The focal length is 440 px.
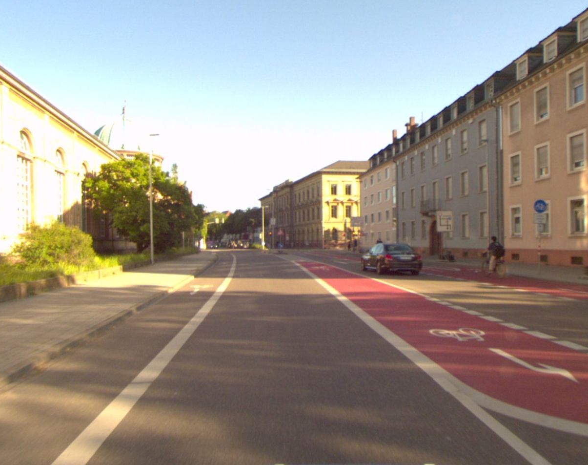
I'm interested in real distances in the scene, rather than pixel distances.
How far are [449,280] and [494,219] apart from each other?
55.3 feet

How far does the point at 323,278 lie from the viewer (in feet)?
62.4

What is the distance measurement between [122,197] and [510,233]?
89.3 ft

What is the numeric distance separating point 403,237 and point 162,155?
45.9 m

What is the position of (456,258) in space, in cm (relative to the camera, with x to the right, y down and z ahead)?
(1301, 214, 3609)

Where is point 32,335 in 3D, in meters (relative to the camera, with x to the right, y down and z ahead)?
(-4.66, 1.83, 7.71)

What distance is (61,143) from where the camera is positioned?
1135 inches

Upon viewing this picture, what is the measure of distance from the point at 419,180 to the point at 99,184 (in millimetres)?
30431

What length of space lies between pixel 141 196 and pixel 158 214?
7.58 ft

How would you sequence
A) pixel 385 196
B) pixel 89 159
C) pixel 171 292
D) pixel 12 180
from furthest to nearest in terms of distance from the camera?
pixel 385 196 → pixel 89 159 → pixel 12 180 → pixel 171 292

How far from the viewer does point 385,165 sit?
57643mm

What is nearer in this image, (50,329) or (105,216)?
(50,329)

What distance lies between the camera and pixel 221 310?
1063 cm

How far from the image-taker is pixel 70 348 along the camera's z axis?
692 cm

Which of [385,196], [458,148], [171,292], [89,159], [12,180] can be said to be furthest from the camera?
[385,196]

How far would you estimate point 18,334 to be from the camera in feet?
25.3

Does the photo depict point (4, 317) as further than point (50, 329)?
Yes

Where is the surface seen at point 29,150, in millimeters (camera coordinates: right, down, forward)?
(-15232, -4656, 25076)

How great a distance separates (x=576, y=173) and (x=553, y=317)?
724 inches

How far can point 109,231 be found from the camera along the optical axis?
39810 mm

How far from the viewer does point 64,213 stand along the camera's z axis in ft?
98.3

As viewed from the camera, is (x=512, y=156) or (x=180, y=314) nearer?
(x=180, y=314)

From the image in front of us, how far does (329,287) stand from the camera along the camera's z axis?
15.1 m
